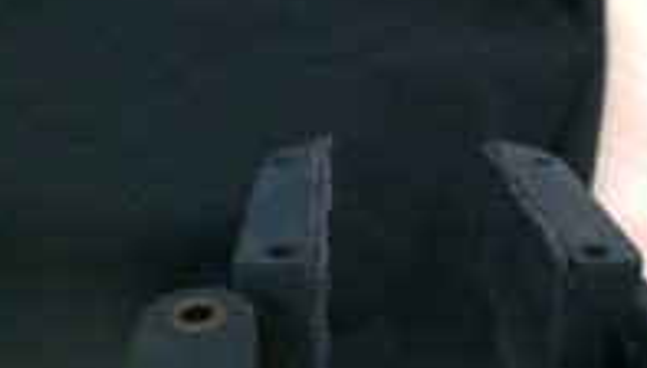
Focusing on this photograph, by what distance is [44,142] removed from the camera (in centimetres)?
18.0

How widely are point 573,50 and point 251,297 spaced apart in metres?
0.143

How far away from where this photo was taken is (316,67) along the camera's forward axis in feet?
0.625

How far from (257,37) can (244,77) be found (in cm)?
1.4

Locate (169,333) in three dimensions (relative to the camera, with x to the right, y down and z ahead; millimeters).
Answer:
(-15, 14, 69)

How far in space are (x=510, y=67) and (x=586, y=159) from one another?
1.22 inches

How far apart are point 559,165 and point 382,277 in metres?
0.081

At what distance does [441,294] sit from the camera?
0.548ft

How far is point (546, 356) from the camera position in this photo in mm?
78

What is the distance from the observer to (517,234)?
88mm

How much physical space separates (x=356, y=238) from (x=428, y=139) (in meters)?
0.032

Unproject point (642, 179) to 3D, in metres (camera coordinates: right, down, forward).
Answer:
(0.081, -0.001, 0.178)

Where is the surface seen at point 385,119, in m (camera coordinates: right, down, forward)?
(0.016, -0.017, 0.183)

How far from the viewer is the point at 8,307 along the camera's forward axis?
0.525ft

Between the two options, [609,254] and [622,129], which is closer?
[609,254]

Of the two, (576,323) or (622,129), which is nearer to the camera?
(576,323)

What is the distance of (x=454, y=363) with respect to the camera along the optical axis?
0.159 meters

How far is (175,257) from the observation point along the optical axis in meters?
0.170

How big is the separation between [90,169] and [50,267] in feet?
0.085

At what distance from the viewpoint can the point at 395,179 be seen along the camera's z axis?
0.179 metres
